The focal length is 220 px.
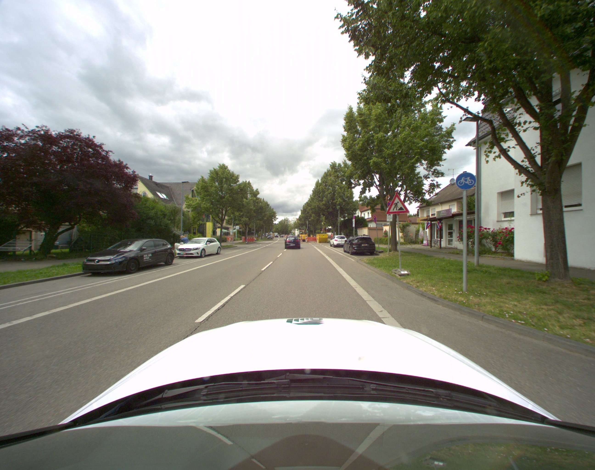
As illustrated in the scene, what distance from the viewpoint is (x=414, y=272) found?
321 inches

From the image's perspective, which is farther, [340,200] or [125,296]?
[340,200]

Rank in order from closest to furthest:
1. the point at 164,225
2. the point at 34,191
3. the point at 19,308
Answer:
the point at 19,308
the point at 34,191
the point at 164,225

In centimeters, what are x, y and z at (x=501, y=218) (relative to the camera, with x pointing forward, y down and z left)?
(1340, -88, -1205)

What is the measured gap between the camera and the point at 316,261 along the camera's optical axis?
12572 millimetres

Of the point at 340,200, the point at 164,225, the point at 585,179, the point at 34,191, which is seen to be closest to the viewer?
the point at 585,179

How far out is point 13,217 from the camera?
12532 millimetres

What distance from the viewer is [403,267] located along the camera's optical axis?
31.2 feet

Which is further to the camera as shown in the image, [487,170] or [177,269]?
[487,170]

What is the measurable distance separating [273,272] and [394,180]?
11461mm

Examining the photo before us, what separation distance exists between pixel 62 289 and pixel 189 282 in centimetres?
362

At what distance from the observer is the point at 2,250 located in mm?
11411

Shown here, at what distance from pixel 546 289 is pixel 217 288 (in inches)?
333

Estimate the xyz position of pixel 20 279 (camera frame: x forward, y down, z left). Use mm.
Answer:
(7642, 1559, 9663)

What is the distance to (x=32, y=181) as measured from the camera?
39.5 feet

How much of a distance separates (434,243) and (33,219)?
28.8 metres

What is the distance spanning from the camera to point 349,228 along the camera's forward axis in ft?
141

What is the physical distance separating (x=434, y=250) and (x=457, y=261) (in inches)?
266

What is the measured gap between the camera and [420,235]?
23913mm

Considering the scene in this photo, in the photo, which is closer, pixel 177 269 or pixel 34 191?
pixel 177 269

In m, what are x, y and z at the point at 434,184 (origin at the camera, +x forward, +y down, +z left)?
(16.83, -3.70, -10.05)

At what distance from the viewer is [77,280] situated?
26.9 ft

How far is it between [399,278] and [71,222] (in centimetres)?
1782
